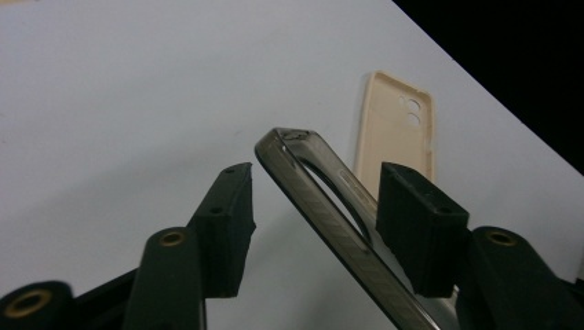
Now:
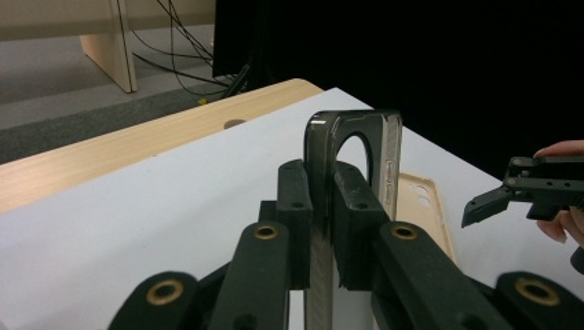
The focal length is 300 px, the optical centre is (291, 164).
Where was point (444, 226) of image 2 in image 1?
[430, 153]
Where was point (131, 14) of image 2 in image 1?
out of view
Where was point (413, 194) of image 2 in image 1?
[403, 109]
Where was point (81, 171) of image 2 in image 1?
out of view
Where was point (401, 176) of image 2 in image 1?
[393, 84]
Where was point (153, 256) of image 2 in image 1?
[19, 158]
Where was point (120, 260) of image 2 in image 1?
out of view
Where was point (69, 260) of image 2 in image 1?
out of view
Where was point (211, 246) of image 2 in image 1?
[115, 151]
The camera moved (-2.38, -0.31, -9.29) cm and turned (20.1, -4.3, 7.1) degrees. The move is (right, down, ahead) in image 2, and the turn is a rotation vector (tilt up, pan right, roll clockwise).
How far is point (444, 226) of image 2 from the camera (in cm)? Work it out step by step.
Same point in image 1: (430, 153)
Lens distortion: small
Without the rotation = (430, 153) rotated by (-20.1, 4.3, -7.1) degrees = (469, 242)
Shift in x = 469 - 444 = 25 px
Pixels from centre = 469 - 291 = 178 px
Depth = (focal length * move right - pixels from centre * move ahead) / shift = (300 * (-2.38) - 178 * (-9.29)) / 25 = (-714 - (-1653.62)) / 25 = 939.62 / 25 = 37.6 cm
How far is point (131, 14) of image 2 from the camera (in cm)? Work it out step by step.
Same point in image 1: out of view, so can't triangulate
Depth by eye ≈ 139.5 cm
